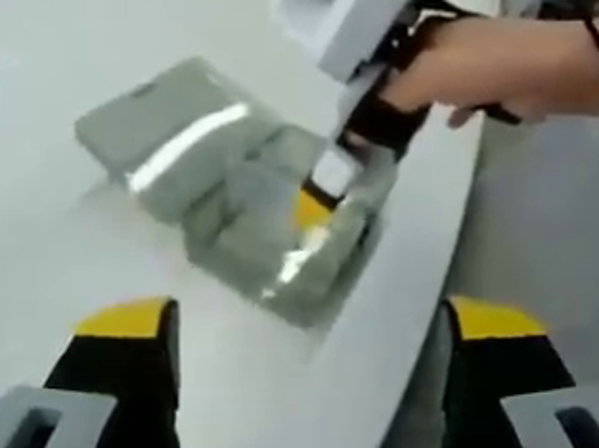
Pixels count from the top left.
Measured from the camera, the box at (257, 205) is 12.2 inches away.
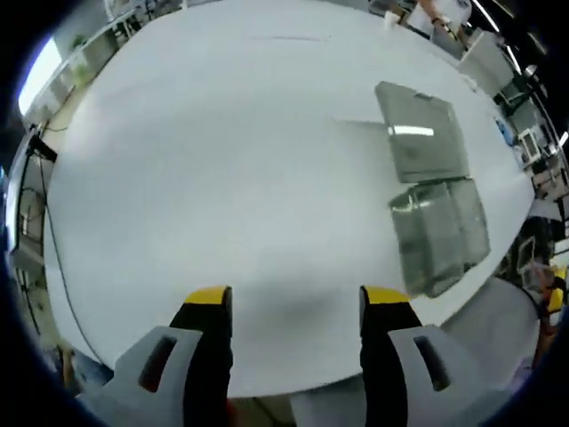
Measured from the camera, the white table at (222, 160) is 7.4 inches away.
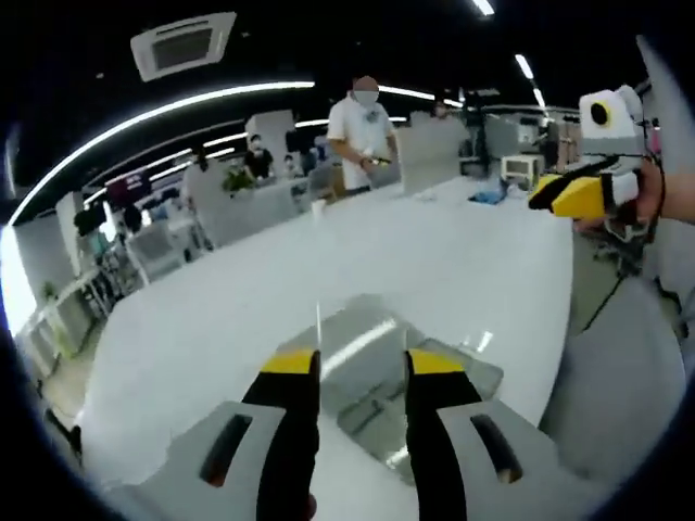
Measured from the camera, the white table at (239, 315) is 18.6 inches away.
